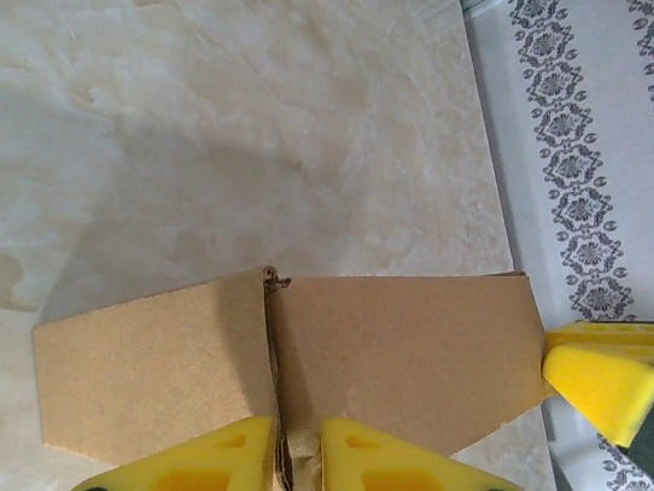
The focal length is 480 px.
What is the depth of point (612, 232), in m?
0.596
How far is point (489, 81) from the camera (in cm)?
70.9
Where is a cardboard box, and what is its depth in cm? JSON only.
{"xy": [426, 360], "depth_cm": 14.3}
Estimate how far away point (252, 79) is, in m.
0.329
